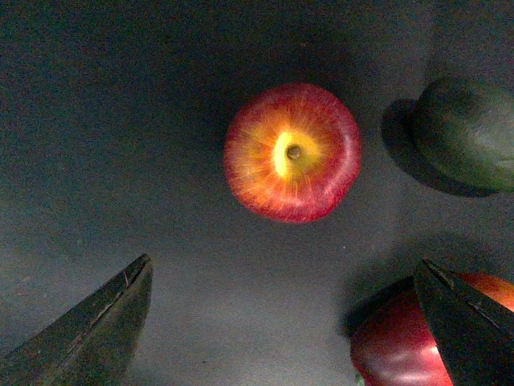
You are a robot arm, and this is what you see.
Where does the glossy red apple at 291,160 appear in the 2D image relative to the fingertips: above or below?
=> Above
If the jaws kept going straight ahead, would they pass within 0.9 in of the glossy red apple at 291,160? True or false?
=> True
